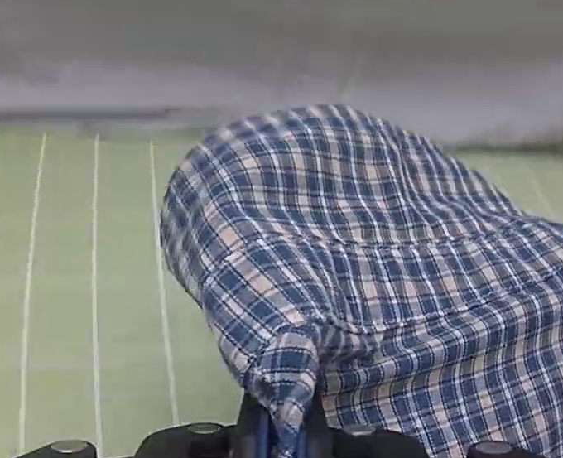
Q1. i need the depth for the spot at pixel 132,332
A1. Approx. 33 centimetres.

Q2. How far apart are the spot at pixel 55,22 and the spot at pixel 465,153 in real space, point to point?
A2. Approx. 33 centimetres.

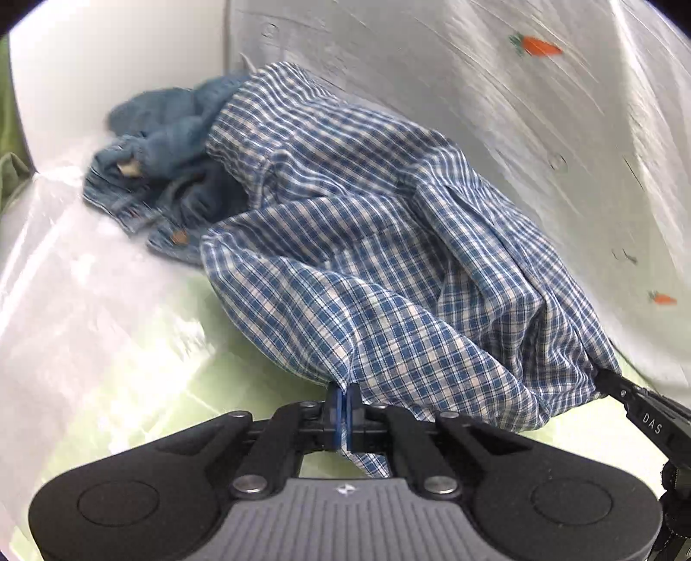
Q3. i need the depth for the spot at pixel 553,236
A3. Approx. 46 centimetres.

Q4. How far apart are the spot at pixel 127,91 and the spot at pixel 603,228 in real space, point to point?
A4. Approx. 75 centimetres.

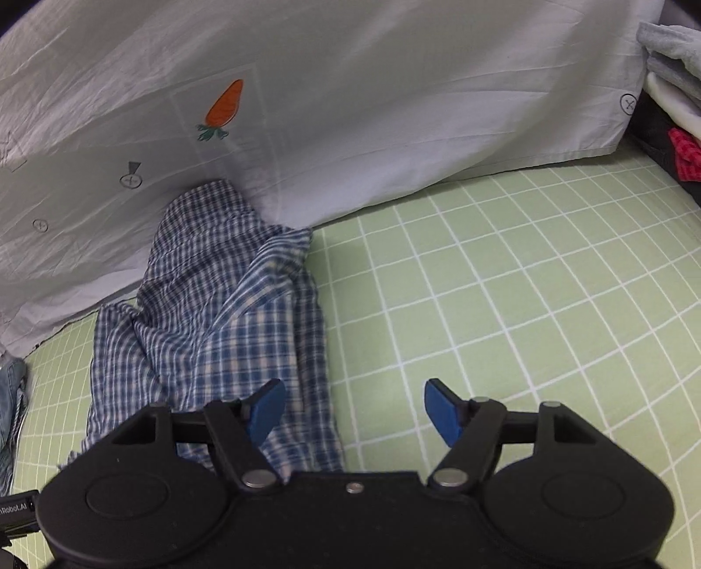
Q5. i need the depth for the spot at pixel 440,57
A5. Approx. 23 centimetres.

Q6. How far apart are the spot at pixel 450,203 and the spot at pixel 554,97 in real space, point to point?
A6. Approx. 17 centimetres.

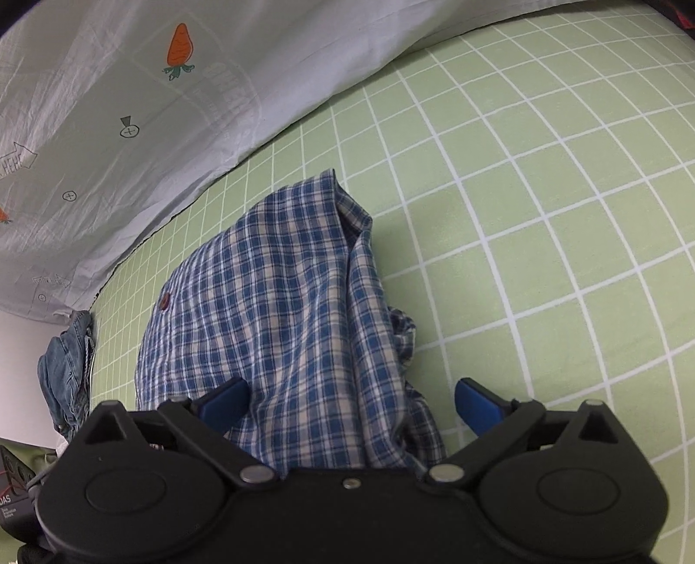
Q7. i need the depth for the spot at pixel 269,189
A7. Approx. 29 centimetres.

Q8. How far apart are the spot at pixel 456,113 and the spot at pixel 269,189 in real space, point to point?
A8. Approx. 18 centimetres.

